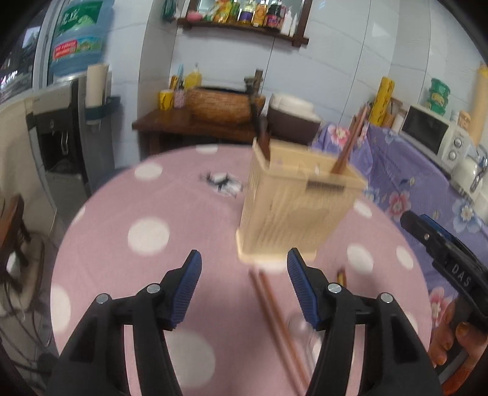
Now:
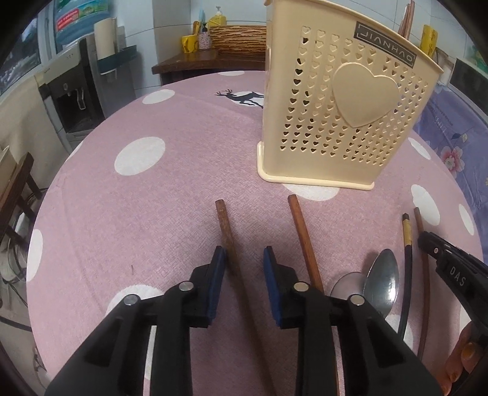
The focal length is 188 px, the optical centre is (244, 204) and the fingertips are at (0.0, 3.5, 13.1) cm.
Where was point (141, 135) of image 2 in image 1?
[145, 215]
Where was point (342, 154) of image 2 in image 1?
[293, 241]
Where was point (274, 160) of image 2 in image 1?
[249, 249]
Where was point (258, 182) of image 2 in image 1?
[239, 263]
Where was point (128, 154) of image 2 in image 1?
[138, 233]
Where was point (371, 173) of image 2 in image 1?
[314, 247]
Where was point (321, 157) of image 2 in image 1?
[279, 244]
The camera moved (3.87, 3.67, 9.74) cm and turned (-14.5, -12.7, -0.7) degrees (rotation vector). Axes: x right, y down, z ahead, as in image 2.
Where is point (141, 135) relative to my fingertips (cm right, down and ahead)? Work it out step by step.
In image 1: (145, 215)
Lens distortion: too large to triangulate
Estimated depth ≈ 21.7 cm
Right of the camera ≈ -14.1 cm
Down from the camera ≈ -9.5 cm
From the fingertips = (right, down, depth) - fingertips = (-14.1, -9.5, 21.7) - (0.0, 3.5, 13.1) = (-14.1, -13.0, 8.6) cm
Between the fingers? no
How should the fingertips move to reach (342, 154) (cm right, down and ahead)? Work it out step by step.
In image 1: (293, 241)
Lens distortion: too large to triangulate
Estimated depth ≈ 14.0 cm
Right of the camera ≈ 8.3 cm
Down from the camera ≈ -4.2 cm
From the fingertips = (right, down, depth) - fingertips = (8.3, -4.2, 14.0) - (0.0, 3.5, 13.1) = (8.3, -7.7, 0.9) cm
Between the fingers? no
